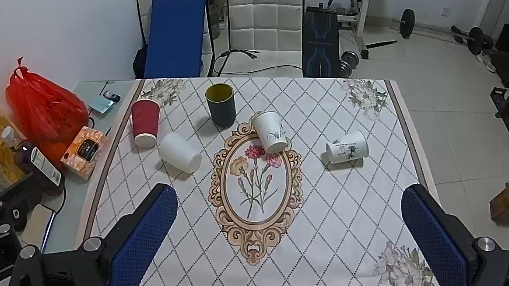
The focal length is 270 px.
Input: The dark green cup at column 221, row 105 doesn't move. Which direction in the frame, up or down, does the plain white cup at column 179, row 151 have to travel to reach it?
Output: up
Input: Is the dark green cup at column 221, row 105 under 50 millimeters wide?
Output: no
Input: which way should the red paper cup at column 145, row 122 move sideways to be horizontally centered in the image? one word please.
Output: right
